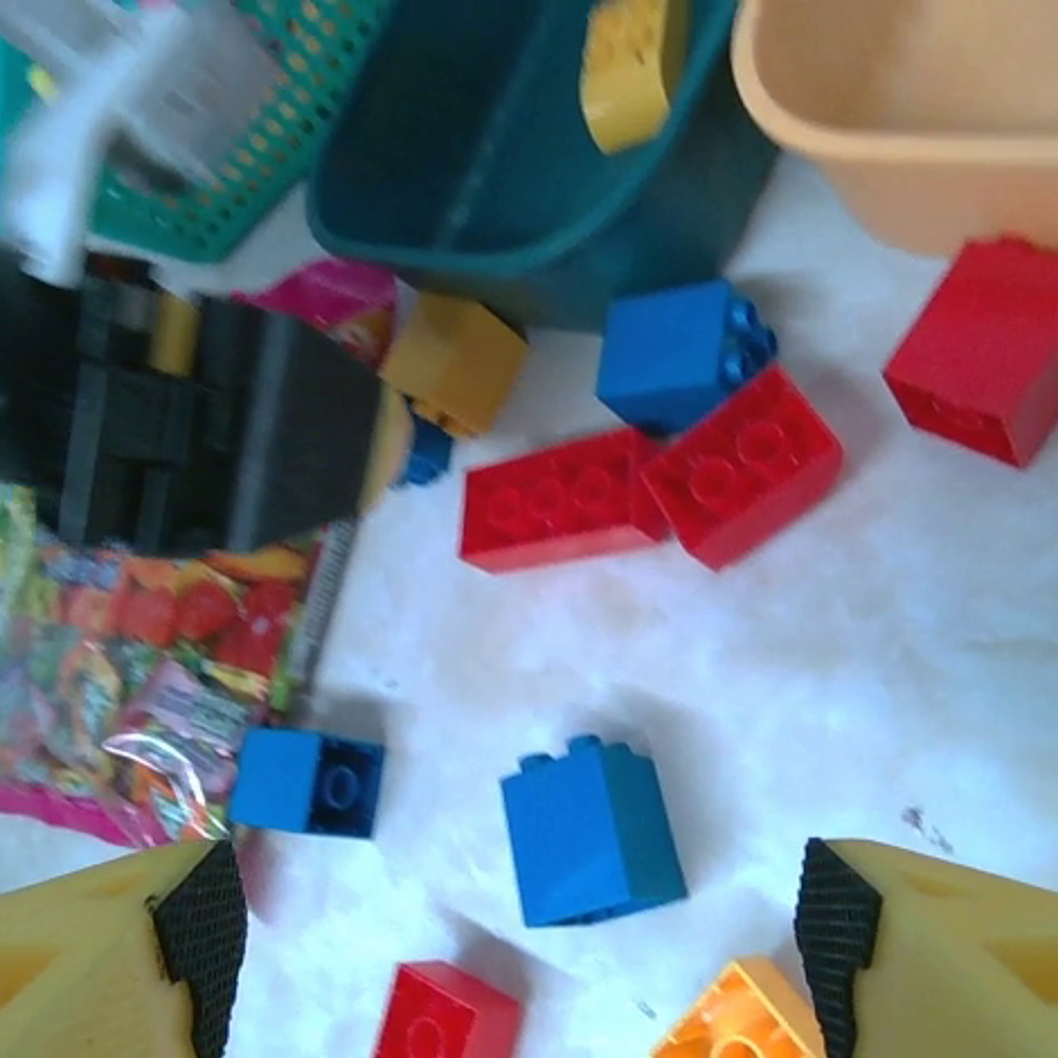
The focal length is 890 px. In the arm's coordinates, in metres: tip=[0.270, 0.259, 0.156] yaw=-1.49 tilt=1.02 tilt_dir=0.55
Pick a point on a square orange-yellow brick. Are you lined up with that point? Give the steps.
Square orange-yellow brick: pixel (455, 359)
Spot straight below the gripper: (896, 910)
Offset right in the image: about -0.108 m
Offset up in the image: about 0.178 m
Image right, in the arm's axes = (cos(yaw), sin(yaw)) = (cos(-1.49), sin(-1.49)) = (0.081, -0.997)
Image up, in the arm's axes = (-sin(yaw), cos(yaw)) = (0.997, 0.081)
Move = offset right * image right + offset up * image up = -0.108 * (0.081, -0.997) + 0.178 * (0.997, 0.081) = (0.169, 0.122) m
New position = tip + move = (0.270, 0.259) + (0.169, 0.122) = (0.439, 0.381) m
Distance to move = sqrt(0.169^2 + 0.122^2) = 0.208 m
Lined up (within 0.02 m)? 0.208 >= 0.02, so no
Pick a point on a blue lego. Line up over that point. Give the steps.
Blue lego: pixel (590, 834)
Spot straight below the gripper: (896, 910)
Offset right in the image: about -0.062 m
Offset up in the image: about 0.019 m
Image right, in the arm's axes = (cos(yaw), sin(yaw)) = (cos(-1.49), sin(-1.49)) = (0.081, -0.997)
Image up, in the arm's axes = (-sin(yaw), cos(yaw)) = (0.997, 0.081)
Move = offset right * image right + offset up * image up = -0.062 * (0.081, -0.997) + 0.019 * (0.997, 0.081) = (0.014, 0.063) m
New position = tip + move = (0.270, 0.259) + (0.014, 0.063) = (0.284, 0.322) m
Distance to move = sqrt(0.014^2 + 0.063^2) = 0.065 m
Lined up before moving (within 0.02 m)? 0.065 >= 0.02, so no
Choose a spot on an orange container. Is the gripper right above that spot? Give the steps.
Orange container: pixel (960, 118)
Spot straight below the gripper: (896, 910)
Offset right in the image: about 0.055 m
Offset up in the image: about 0.207 m
Image right, in the arm's axes = (cos(yaw), sin(yaw)) = (cos(-1.49), sin(-1.49)) = (0.081, -0.997)
Image up, in the arm's axes = (-sin(yaw), cos(yaw)) = (0.997, 0.081)
Move = offset right * image right + offset up * image up = 0.055 * (0.081, -0.997) + 0.207 * (0.997, 0.081) = (0.211, -0.038) m
New position = tip + move = (0.270, 0.259) + (0.211, -0.038) = (0.481, 0.221) m
Distance to move = sqrt(0.211^2 + (-0.038)^2) = 0.214 m
Lined up (within 0.02 m)? 0.214 >= 0.02, so no
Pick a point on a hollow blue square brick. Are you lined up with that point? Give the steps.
Hollow blue square brick: pixel (305, 782)
Spot straight below the gripper: (896, 910)
Offset right in the image: about -0.165 m
Offset up in the image: about 0.040 m
Image right, in the arm's axes = (cos(yaw), sin(yaw)) = (cos(-1.49), sin(-1.49)) = (0.081, -0.997)
Image up, in the arm's axes = (-sin(yaw), cos(yaw)) = (0.997, 0.081)
Move = offset right * image right + offset up * image up = -0.165 * (0.081, -0.997) + 0.040 * (0.997, 0.081) = (0.027, 0.168) m
New position = tip + move = (0.270, 0.259) + (0.027, 0.168) = (0.297, 0.427) m
Distance to move = sqrt(0.027^2 + 0.168^2) = 0.170 m
Lined up (within 0.02 m)? 0.170 >= 0.02, so no
